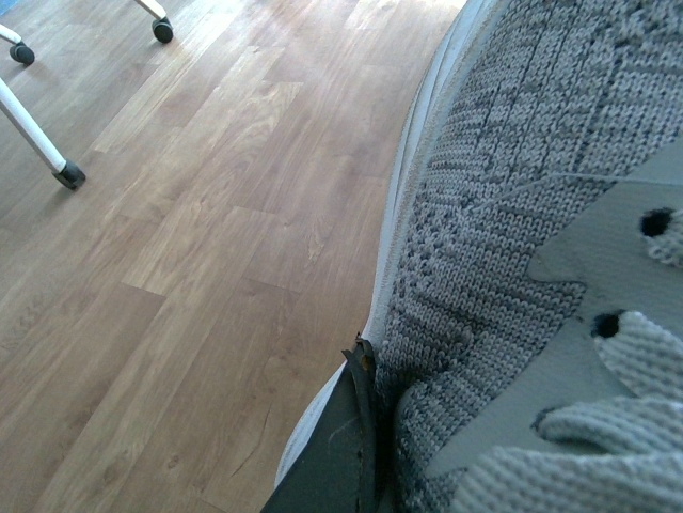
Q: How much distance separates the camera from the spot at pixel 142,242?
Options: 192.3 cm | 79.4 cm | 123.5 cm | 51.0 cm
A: 79.4 cm
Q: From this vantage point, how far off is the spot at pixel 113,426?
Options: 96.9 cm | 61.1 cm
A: 61.1 cm
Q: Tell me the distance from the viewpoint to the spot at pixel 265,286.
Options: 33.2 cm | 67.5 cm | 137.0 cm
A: 67.5 cm
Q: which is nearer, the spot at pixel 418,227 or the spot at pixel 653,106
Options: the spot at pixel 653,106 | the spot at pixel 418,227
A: the spot at pixel 653,106
